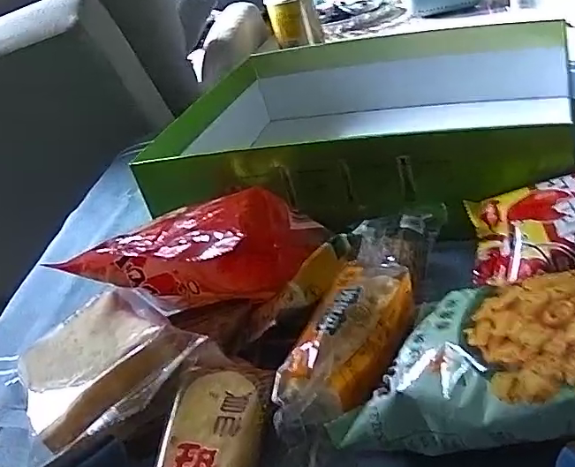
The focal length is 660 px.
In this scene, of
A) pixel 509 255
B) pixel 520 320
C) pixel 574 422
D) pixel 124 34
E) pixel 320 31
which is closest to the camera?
pixel 574 422

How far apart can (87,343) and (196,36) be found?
0.76m

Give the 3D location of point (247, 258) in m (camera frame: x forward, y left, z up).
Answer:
(0.322, 0.020, -0.012)

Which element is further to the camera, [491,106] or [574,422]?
[491,106]

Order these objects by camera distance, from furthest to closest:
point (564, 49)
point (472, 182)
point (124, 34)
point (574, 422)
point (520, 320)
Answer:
point (124, 34) > point (564, 49) > point (472, 182) > point (520, 320) > point (574, 422)

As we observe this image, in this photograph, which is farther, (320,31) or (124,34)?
(320,31)

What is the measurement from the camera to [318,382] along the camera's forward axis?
25.1 centimetres

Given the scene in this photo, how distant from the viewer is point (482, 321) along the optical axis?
0.740ft

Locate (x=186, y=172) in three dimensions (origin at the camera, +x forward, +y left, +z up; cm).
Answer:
(39.8, 6.2, 3.8)

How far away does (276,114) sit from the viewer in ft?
1.90

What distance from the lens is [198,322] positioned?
0.32m

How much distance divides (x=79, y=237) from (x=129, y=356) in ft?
0.75

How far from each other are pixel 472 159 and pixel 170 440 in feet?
0.66

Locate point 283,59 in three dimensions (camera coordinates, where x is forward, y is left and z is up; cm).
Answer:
(54.9, 0.4, 14.9)

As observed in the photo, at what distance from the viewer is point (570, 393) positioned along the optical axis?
0.17 metres

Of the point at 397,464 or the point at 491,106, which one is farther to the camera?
the point at 491,106

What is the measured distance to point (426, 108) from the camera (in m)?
0.52

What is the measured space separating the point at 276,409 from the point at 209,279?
76mm

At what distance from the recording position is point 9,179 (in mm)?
780

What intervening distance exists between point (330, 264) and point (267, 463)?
10.0 cm

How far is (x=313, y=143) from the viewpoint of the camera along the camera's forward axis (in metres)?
0.35

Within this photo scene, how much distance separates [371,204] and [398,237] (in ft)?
0.14

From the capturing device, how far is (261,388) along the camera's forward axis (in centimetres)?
28.4
